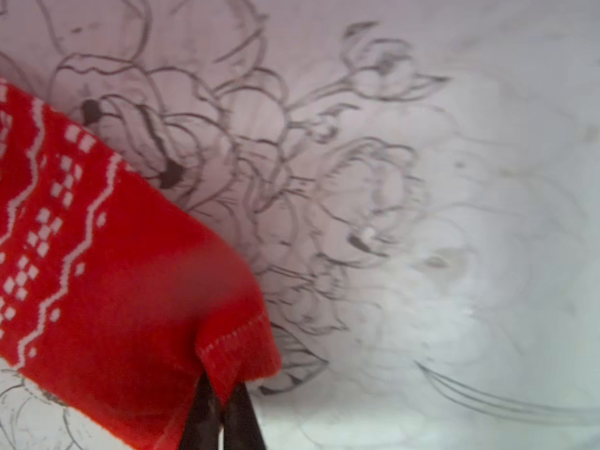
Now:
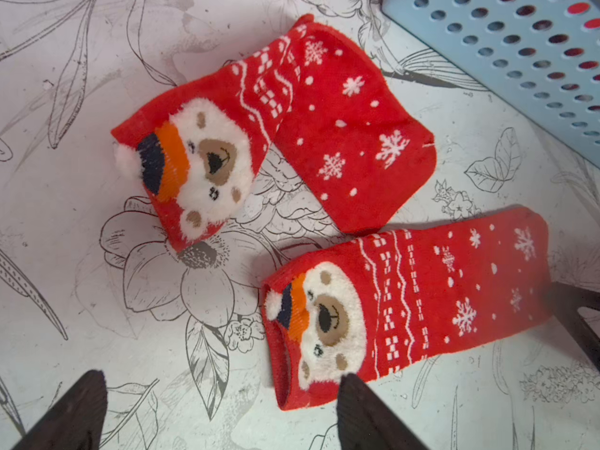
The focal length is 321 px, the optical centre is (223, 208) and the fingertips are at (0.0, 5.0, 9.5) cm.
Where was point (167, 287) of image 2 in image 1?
[55, 435]
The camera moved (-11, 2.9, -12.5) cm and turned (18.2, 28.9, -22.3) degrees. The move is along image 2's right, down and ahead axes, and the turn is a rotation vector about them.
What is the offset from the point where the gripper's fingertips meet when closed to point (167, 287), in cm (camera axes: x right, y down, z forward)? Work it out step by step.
Same point in image 1: (55, 435)
Lens distortion: small
Without the rotation = (55, 435) rotated by (-18.2, -28.9, 22.3) degrees = (-837, 757)
Parallax in x = -837 - 167 = -1004 px
Pixels from centre = -837 - 223 = -1060 px
Depth = (focal length × move right - pixels from centre × move ahead) / parallax = (321 × (-11) - (-1060) × (-12.5)) / (-1004) = (-3531 - 13250) / (-1004) = -16781 / (-1004) = 16.7 cm
Right of the camera ≈ -2.9 cm
Down from the camera ≈ 3.8 cm
From the fingertips = (right, down, depth) - fingertips = (-2.9, 3.8, 16.7) - (0.0, 5.0, 9.5) = (-2.9, -1.2, 7.2) cm
Between the fingers? no
